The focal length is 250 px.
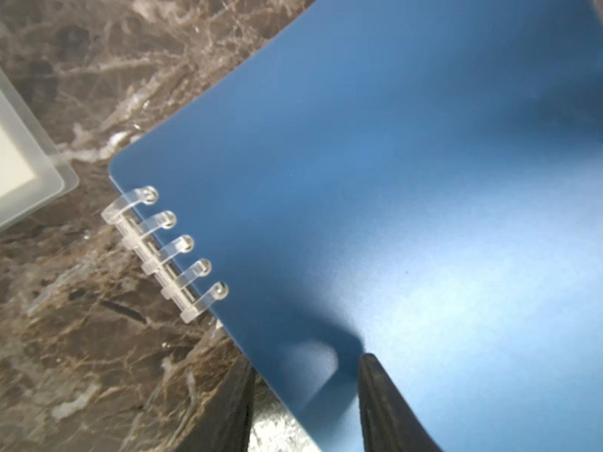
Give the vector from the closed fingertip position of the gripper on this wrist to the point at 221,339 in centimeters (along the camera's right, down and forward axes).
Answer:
(-3.2, -1.0, 0.2)

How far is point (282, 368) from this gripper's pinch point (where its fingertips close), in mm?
9

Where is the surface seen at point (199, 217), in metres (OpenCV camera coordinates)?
(-0.037, -0.003, 0.093)

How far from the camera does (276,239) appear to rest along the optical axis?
3.76 inches

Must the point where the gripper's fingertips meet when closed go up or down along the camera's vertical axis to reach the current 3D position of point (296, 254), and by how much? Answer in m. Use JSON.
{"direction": "up", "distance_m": 0.040}

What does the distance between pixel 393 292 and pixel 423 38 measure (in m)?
0.094

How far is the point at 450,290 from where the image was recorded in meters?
0.099

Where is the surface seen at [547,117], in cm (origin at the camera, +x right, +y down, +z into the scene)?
(9.5, -3.9, 9.5)

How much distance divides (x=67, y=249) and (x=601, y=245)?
19.9cm

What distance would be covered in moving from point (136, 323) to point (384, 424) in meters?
0.087

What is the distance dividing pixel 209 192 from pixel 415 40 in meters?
0.097

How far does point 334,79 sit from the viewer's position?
9.9 centimetres

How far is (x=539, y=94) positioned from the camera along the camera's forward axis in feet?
0.316

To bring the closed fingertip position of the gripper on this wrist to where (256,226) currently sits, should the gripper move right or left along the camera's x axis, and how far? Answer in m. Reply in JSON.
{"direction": "left", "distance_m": 0.018}

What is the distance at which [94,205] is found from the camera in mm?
90

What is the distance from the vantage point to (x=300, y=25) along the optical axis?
0.325 feet

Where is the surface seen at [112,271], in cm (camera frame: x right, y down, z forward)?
(-6.7, 1.5, 9.1)

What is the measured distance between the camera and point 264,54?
0.097 metres

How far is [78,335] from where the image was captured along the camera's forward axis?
0.292 feet

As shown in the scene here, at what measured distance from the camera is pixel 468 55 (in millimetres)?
96

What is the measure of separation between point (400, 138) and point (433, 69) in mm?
29

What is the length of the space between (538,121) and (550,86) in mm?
16
